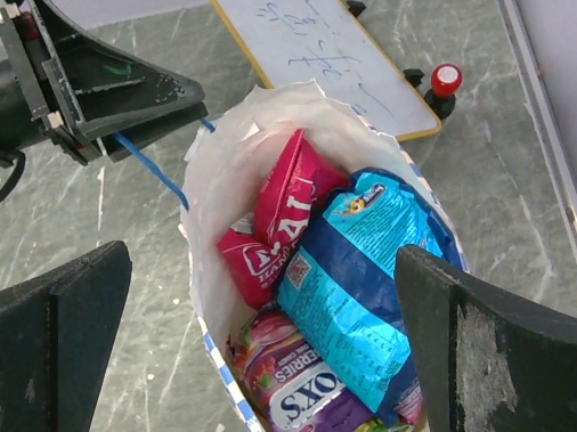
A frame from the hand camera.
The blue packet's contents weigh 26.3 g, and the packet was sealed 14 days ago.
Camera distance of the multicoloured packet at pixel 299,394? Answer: Around 40.5 cm
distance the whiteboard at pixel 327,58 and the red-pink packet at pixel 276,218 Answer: Around 23.9 cm
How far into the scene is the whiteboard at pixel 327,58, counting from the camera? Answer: Around 55.4 cm
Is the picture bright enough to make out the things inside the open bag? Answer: Yes, the lighting is even and bright enough to see the contents clearly.
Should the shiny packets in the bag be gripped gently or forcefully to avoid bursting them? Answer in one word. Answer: Gently
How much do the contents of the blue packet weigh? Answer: 26.3 g
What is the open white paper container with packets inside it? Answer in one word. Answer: Bag
